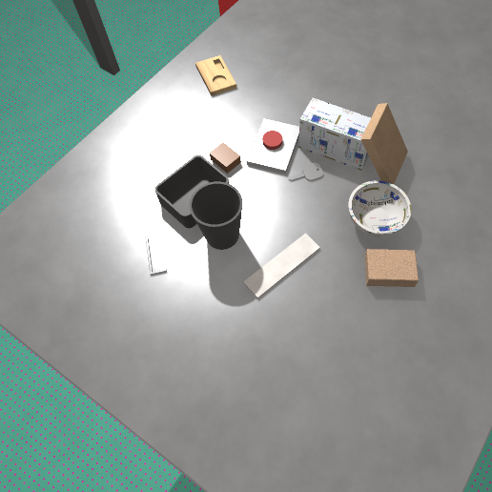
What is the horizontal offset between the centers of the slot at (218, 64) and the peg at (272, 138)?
Roughly 18.7 cm.
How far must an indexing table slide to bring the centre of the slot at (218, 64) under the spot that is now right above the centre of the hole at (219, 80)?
Roughly 3.6 cm.
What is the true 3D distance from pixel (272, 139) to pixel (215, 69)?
Roughly 18.2 cm.
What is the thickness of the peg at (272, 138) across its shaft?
Roughly 3.0 cm.
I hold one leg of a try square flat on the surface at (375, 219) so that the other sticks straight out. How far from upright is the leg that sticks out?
Roughly 0 degrees.
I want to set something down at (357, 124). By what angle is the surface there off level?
Roughly 0 degrees.
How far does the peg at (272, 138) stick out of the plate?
Roughly 0.8 cm.
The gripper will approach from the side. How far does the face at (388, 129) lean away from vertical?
Roughly 31 degrees.
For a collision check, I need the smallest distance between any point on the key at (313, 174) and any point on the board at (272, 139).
Roughly 0.8 cm.
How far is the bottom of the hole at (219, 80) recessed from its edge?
Roughly 0.5 cm.
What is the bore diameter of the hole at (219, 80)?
Roughly 2.2 cm.
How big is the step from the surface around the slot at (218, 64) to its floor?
Roughly 0.7 cm.
